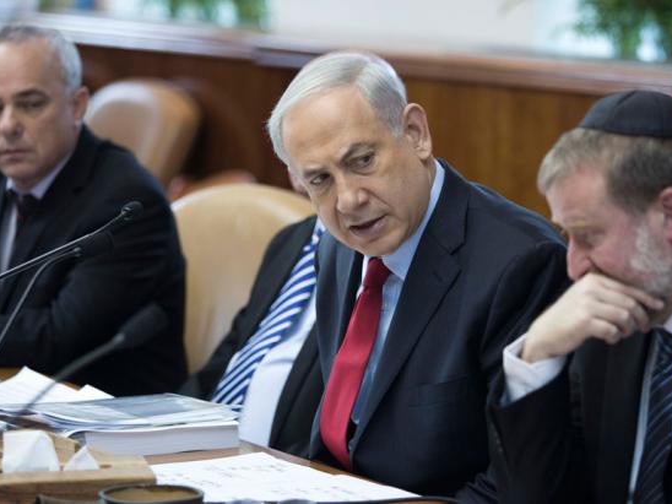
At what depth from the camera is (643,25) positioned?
1109cm

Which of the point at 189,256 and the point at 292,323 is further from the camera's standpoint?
the point at 189,256

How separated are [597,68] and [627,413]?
15.5ft

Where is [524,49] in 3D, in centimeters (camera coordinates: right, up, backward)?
(75, 80, -1164)

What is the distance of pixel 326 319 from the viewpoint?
6.00 m

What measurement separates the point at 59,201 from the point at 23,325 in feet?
1.75

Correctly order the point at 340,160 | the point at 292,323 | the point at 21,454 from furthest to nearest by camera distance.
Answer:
the point at 292,323
the point at 340,160
the point at 21,454

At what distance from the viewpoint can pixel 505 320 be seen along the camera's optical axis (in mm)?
5298

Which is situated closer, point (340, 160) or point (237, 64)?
point (340, 160)

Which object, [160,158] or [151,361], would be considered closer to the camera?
[151,361]

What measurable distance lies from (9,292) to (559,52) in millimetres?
3799

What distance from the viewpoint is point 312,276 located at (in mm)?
6747

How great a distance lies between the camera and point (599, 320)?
4535 millimetres

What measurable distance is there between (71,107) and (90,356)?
3773 millimetres

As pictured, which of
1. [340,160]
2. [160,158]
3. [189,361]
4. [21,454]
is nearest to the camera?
[21,454]

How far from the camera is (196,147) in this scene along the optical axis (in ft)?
44.2

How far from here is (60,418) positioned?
17.5ft

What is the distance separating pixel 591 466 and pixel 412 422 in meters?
0.49

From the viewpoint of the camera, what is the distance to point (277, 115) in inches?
220

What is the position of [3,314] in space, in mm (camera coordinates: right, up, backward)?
(-868, -163, -7673)

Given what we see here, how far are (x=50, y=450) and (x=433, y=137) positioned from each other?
6122mm

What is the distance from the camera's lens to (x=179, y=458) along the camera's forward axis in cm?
520

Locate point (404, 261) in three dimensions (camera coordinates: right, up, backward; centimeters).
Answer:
(13, -2, -561)
